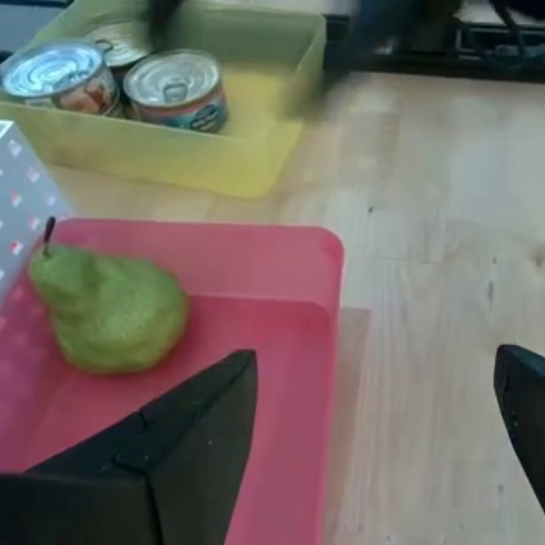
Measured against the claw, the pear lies left.
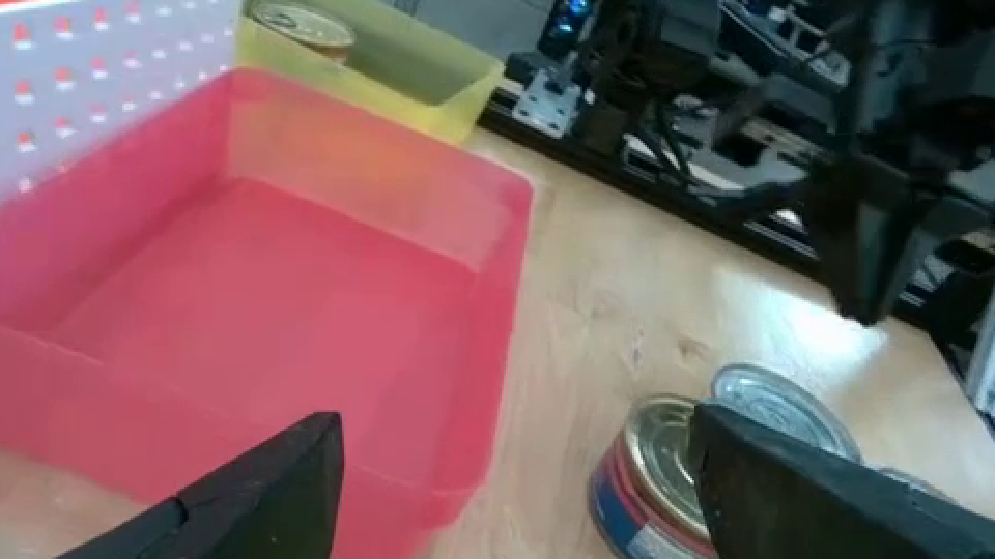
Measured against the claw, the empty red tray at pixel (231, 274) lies left.
